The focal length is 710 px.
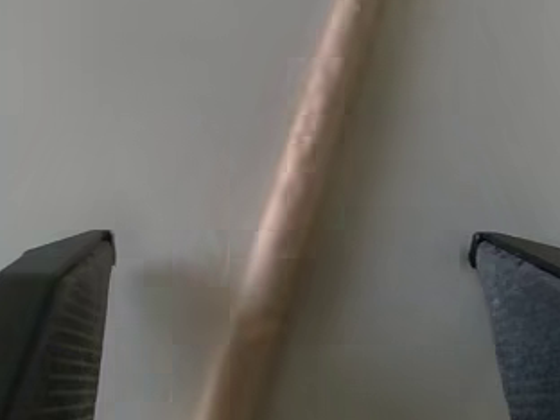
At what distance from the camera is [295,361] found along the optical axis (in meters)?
0.10

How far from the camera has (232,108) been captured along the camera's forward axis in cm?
11.3

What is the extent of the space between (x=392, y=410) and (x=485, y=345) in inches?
0.62

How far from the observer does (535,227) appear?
0.345ft

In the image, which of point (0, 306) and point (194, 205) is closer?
point (0, 306)

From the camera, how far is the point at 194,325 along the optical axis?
0.329 ft

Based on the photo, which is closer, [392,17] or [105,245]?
[105,245]

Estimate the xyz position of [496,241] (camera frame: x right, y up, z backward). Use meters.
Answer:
(0.030, -0.004, -0.101)

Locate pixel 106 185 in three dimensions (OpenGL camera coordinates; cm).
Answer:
(-2.7, 0.4, -10.9)

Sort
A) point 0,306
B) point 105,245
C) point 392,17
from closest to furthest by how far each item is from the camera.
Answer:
point 0,306 < point 105,245 < point 392,17

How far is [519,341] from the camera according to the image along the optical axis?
0.300 ft

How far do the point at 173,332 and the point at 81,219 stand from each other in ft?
0.07

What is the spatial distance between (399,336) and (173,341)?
0.103ft

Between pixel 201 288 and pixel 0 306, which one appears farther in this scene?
pixel 201 288

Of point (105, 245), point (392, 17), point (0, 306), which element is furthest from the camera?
point (392, 17)

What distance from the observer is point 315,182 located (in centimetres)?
10.8

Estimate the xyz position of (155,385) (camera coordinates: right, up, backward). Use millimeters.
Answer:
(-17, -24, -97)

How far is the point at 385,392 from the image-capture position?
9.7 cm

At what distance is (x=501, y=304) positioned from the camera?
0.321 ft

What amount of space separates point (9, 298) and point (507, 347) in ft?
0.20

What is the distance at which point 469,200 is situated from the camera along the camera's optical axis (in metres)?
0.11

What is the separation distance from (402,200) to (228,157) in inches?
1.06

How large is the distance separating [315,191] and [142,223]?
26mm
